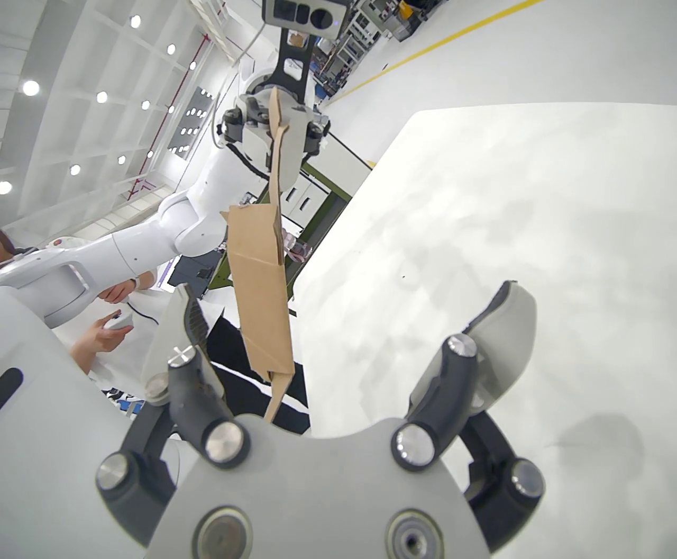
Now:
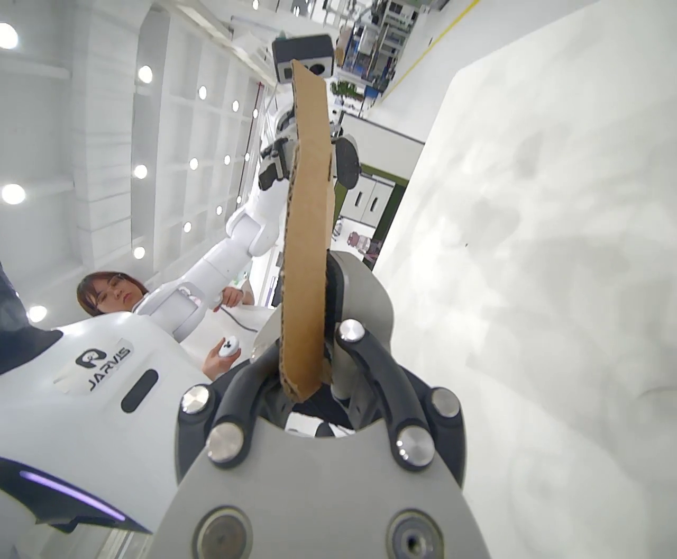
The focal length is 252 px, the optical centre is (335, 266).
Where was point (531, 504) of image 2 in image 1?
hidden
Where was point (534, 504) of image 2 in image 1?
hidden
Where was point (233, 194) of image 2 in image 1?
[144, 146]
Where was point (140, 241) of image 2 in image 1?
[8, 173]
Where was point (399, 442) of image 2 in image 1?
on the gripper
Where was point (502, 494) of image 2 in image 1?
hidden
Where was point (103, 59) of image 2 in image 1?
out of view
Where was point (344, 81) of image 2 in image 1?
hidden
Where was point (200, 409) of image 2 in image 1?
on the gripper
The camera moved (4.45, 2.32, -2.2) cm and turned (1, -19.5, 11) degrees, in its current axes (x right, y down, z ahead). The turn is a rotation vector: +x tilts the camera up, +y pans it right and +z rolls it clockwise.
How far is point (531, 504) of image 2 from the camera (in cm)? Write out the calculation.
Match in image 1: hidden, so can't triangulate
Estimated depth ≈ 17.6 cm
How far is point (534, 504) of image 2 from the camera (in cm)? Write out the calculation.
Match in image 1: hidden, so can't triangulate
Estimated depth ≈ 17.3 cm
